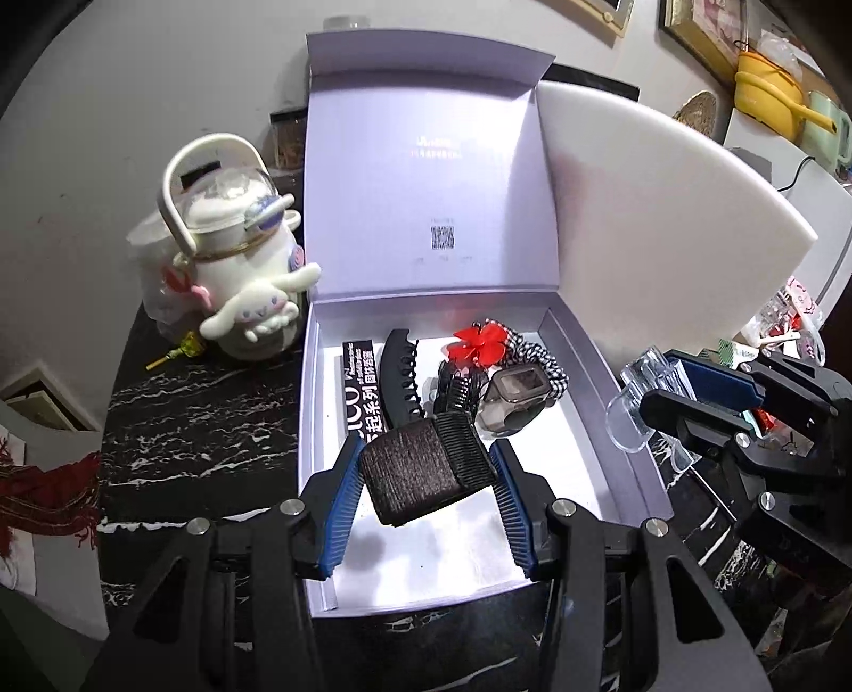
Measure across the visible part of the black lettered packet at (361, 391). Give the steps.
Physical size ~ 2.6 cm
Endpoints: (344, 395), (378, 388)
Size in the image = sqrt((378 - 344)**2 + (395 - 388)**2) = 35 px
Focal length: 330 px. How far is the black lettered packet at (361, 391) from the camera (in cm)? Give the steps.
Distance = focal length * physical size / size in the image = 330 * 2.6 / 35 = 24.5 cm
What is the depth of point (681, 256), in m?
0.20
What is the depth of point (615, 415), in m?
0.13
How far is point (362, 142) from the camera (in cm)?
22.6
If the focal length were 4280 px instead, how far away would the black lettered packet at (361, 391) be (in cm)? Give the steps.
Distance = focal length * physical size / size in the image = 4280 * 2.6 / 35 = 317.9 cm
